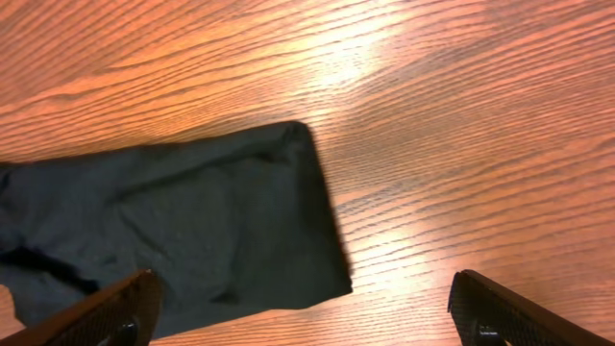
How much does the wrist need to advance for the fingertips to be even with the dark fabric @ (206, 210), in inches? about 7.0in
am i left of the dark fabric
True or false? false
